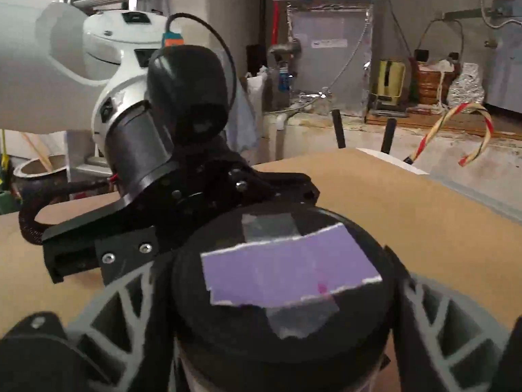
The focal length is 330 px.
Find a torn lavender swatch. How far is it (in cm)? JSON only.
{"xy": [291, 275], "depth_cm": 9.9}
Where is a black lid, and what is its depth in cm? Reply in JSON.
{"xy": [281, 300], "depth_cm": 9.0}
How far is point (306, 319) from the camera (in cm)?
8.6
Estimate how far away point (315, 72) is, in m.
1.422
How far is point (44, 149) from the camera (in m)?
1.824
